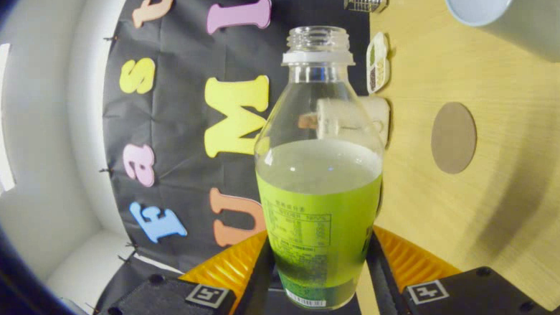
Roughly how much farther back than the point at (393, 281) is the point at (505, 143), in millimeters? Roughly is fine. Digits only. 66
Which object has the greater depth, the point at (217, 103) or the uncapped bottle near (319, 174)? point at (217, 103)
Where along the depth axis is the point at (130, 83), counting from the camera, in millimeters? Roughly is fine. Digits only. 854
